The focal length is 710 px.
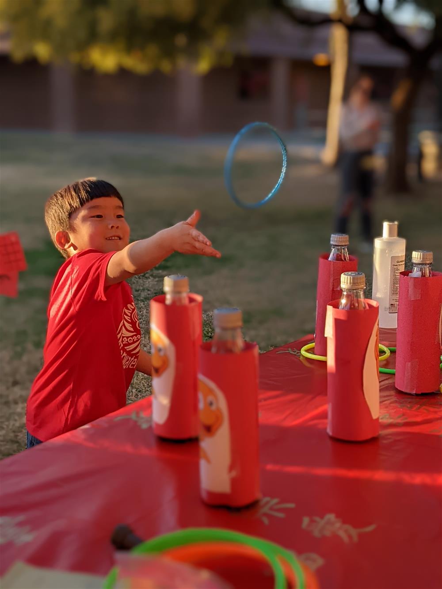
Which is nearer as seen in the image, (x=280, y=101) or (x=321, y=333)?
(x=321, y=333)

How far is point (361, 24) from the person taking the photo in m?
10.1

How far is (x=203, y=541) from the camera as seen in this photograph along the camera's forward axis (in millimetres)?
878

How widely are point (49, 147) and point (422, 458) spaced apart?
18.6m

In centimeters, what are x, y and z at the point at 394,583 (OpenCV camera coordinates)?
(20, 34, 83)

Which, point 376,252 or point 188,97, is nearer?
point 376,252

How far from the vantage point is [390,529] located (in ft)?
3.06

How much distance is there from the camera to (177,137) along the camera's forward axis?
2261 cm

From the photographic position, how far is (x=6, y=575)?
33.3 inches

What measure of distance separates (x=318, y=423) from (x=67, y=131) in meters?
23.1

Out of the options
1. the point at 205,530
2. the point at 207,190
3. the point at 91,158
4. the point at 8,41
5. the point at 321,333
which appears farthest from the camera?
the point at 8,41

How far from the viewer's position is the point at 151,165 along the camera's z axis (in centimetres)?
1538

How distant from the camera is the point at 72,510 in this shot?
3.21 ft

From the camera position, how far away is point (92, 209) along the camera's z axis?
1.67 m

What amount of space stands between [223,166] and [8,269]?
14810 mm

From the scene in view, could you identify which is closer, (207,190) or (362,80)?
(362,80)

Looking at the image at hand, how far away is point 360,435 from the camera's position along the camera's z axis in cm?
117

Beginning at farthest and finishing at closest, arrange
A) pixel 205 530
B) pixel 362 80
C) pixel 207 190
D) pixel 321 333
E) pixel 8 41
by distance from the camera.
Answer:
1. pixel 8 41
2. pixel 207 190
3. pixel 362 80
4. pixel 321 333
5. pixel 205 530

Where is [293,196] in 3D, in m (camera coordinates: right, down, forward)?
(1.21, -1.64, 11.93)

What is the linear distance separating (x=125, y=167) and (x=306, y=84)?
12.3m

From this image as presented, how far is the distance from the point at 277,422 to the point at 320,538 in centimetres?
37

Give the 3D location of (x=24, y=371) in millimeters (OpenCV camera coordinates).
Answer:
(-1066, 416, 3869)

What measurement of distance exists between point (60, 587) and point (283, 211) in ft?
32.3
